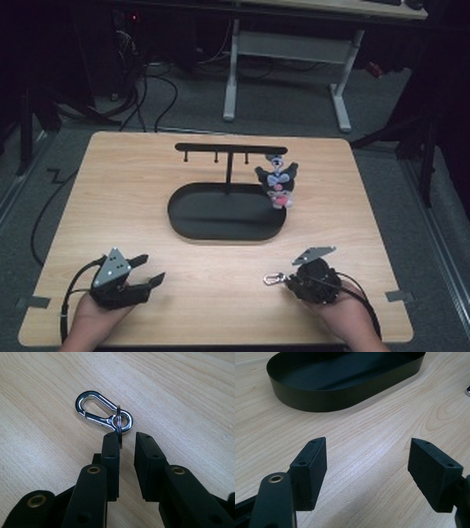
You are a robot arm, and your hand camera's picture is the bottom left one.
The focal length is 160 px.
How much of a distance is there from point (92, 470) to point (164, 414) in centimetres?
8.1

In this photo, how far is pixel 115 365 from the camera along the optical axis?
136 mm

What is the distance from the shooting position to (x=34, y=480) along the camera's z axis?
11.5 centimetres

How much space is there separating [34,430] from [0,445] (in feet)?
0.09

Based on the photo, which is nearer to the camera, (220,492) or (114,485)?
(114,485)

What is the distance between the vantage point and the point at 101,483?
0.06m

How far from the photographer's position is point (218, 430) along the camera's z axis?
12.5 cm

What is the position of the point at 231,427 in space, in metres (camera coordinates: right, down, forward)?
(0.089, -0.010, 0.126)

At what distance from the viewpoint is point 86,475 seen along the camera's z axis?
6.7 centimetres

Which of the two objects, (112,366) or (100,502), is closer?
(100,502)

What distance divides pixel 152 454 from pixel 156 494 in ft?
0.06

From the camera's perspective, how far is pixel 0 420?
0.409 ft

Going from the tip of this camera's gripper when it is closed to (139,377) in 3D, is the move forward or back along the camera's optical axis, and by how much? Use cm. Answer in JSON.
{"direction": "forward", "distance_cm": 2.1}

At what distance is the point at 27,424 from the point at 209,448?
14.2cm

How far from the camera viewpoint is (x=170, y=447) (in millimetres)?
122

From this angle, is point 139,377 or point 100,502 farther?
point 139,377

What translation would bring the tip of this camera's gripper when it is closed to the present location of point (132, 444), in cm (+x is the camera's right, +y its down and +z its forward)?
(0.5, -0.3, 0.8)

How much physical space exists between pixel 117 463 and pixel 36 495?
0.04 meters

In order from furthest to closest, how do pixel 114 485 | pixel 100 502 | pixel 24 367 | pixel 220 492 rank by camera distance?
pixel 24 367 → pixel 220 492 → pixel 114 485 → pixel 100 502

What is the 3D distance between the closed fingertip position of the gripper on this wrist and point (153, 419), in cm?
3.4

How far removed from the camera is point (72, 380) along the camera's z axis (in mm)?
133

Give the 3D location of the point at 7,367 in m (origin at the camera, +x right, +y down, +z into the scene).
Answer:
(-0.095, -0.063, 0.135)

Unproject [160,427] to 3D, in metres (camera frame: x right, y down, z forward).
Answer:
(0.033, -0.009, 0.125)

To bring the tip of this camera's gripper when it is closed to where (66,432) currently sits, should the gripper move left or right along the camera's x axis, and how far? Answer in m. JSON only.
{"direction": "left", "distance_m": 0.046}

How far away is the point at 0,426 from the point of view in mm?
124

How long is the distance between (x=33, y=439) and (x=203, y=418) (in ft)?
0.44

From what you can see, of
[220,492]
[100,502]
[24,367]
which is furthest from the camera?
[24,367]
